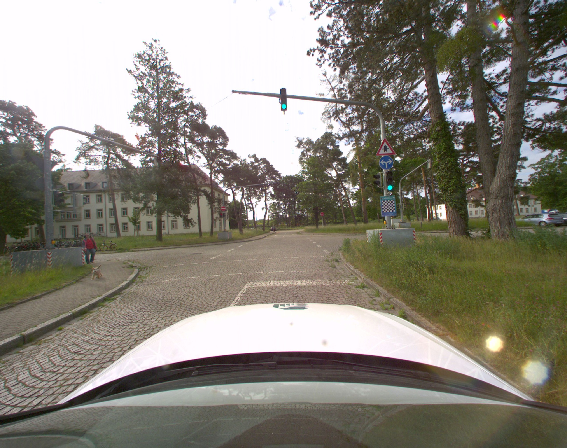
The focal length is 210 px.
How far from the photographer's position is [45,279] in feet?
22.0

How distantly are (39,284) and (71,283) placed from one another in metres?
0.67

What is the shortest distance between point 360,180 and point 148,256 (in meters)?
28.4

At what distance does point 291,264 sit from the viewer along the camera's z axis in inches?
322

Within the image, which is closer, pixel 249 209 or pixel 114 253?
pixel 114 253

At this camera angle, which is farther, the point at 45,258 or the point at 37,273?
the point at 45,258

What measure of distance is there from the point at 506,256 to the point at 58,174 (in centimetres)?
3789

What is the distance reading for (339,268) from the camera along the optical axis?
7318 millimetres

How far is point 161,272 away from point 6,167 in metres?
25.9

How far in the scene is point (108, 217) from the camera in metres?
50.0

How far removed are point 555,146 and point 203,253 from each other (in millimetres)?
18781

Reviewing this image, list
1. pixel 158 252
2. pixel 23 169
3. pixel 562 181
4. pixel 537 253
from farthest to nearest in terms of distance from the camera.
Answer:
pixel 562 181 → pixel 23 169 → pixel 158 252 → pixel 537 253

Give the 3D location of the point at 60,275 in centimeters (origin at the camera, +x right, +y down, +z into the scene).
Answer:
(-772, 178, 720)

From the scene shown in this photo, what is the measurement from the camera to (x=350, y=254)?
809 centimetres

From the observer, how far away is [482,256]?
5.96 m

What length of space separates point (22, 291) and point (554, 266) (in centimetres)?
1270

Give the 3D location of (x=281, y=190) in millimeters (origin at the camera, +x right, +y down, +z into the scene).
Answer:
(-1528, -7882, 52619)

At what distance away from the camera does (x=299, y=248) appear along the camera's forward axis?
43.8ft

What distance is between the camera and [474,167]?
3161 cm

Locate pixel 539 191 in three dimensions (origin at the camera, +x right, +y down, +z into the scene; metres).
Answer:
(83.85, -10.16, 70.42)

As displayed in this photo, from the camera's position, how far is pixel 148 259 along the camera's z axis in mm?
13075

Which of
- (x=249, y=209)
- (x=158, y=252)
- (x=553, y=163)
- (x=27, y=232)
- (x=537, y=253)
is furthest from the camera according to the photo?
(x=553, y=163)
